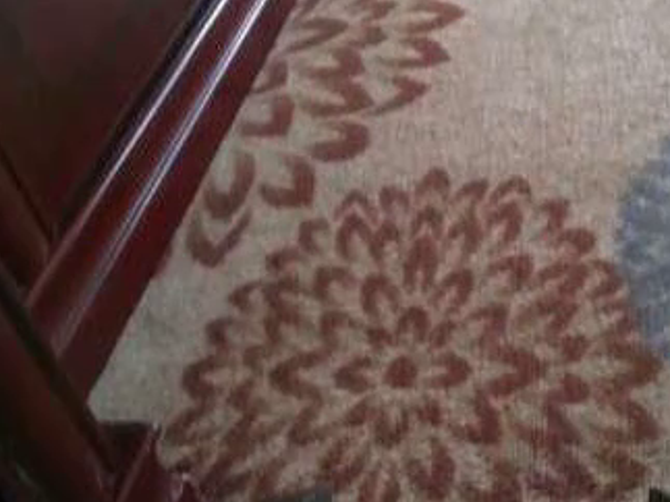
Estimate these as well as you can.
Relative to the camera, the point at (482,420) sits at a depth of 37.1 cm.
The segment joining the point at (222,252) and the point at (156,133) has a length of 9.4 cm.
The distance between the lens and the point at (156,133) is 56.7 cm.
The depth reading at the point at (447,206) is 48.7 cm.
